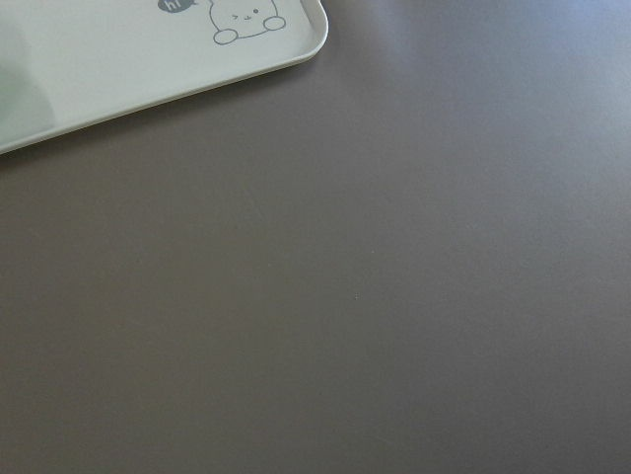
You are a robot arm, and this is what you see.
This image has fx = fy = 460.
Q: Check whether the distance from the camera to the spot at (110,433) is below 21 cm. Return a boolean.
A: False
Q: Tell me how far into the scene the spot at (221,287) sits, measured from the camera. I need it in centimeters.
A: 31 cm from the camera.
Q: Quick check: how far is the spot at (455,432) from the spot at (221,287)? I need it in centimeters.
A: It's about 20 cm.
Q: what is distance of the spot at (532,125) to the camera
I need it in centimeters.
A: 40 cm from the camera.
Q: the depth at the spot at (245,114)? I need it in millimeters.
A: 345 mm, roughly.
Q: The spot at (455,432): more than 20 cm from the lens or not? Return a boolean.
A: True
